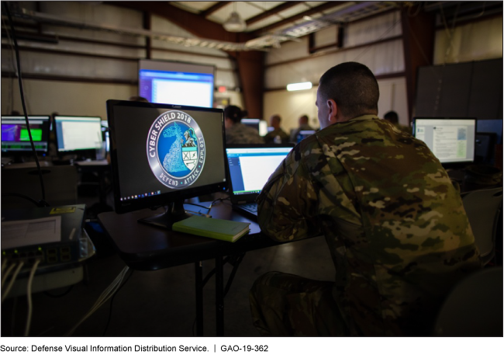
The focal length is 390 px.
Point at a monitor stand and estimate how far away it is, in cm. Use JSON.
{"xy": [168, 216], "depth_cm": 153.3}
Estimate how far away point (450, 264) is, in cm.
113.1
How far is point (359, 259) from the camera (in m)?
1.163
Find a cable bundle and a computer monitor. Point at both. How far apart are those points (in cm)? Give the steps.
Cable bundle: pixel (102, 297), depth ≈ 143.5 cm
Computer monitor: pixel (164, 156), depth ≈ 142.9 cm
Difference across the image ≈ 56.3 cm
Depth difference = 143.5 - 142.9 = 0.6 cm
Distance = √(difference across the image² + depth difference²) = √(56.3² + 0.6²) = 56.3 cm
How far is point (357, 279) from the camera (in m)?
1.170
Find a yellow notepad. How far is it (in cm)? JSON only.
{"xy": [212, 227], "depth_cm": 136.5}
